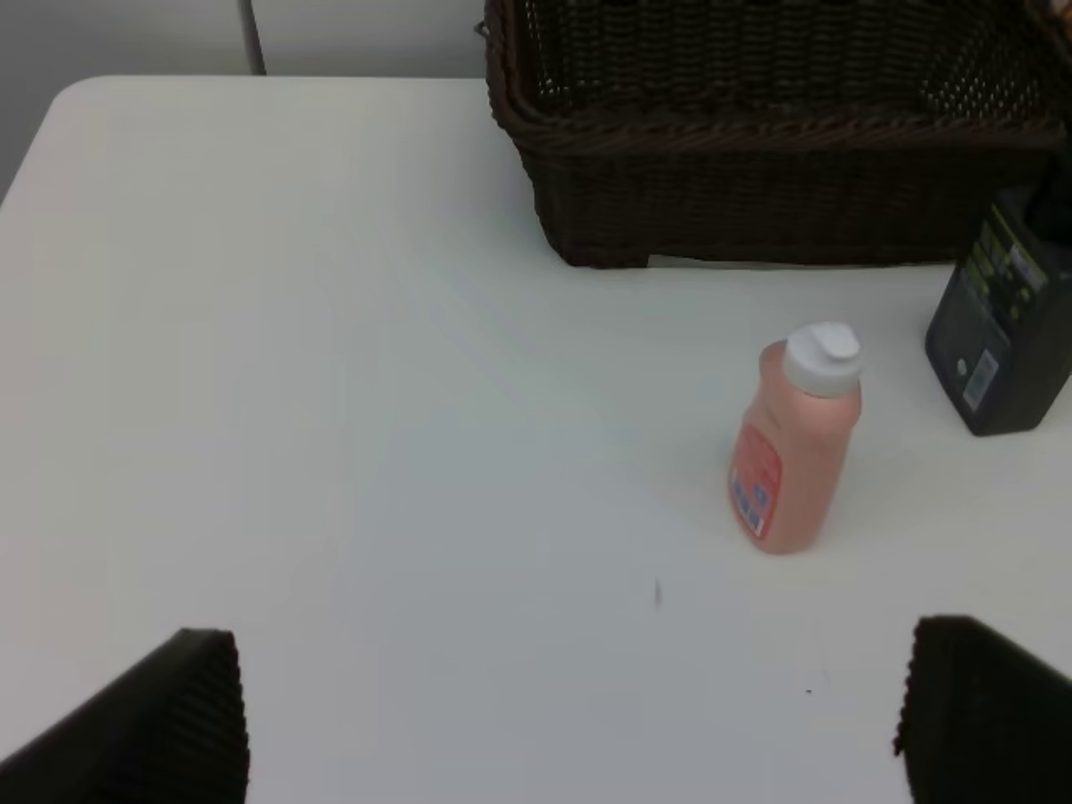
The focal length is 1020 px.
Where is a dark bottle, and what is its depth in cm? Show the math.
Pixel: (999, 335)
Edges: (999, 193), (999, 432)
Apparent size = 432 - 193 = 239 px
Real size ~ 11.1 cm
Depth = focal length * real size / apparent size = 1020 * 11.1 / 239 = 47.4 cm
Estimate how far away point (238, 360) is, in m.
0.510
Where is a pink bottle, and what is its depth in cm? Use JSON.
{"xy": [801, 414], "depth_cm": 37.9}
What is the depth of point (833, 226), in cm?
53.4
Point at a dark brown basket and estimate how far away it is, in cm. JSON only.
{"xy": [709, 129], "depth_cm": 47.1}
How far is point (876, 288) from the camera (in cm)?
55.2
